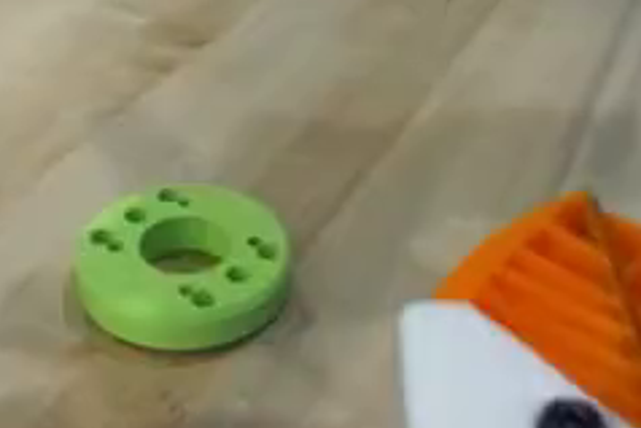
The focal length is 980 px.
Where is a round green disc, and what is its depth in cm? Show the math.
Location: (184, 246)
Opposite edges: (74, 267), (286, 267)
Apparent span = 286 - 74 = 212 px
Real span ≈ 8.4 cm
Depth = focal length * real span / apparent span = 980 * 8.4 / 212 = 38.8 cm
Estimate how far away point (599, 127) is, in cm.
53.9
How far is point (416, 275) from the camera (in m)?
0.428
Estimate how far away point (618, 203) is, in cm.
48.2
